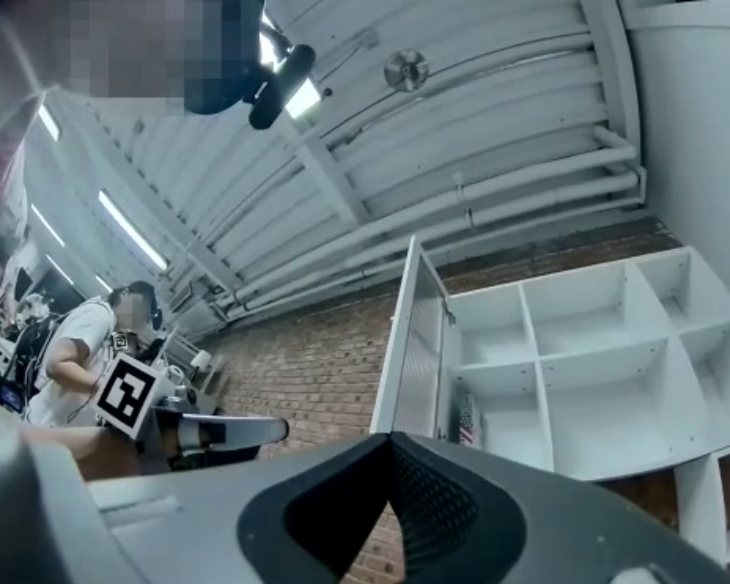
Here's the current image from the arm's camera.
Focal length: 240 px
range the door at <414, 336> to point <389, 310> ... 1.0 m
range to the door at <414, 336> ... 0.6 m
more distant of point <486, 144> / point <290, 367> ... point <290, 367>
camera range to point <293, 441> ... 1.2 m
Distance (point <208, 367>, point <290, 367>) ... 1.3 m
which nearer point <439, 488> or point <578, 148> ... point <439, 488>
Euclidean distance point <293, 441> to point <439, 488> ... 1.4 m
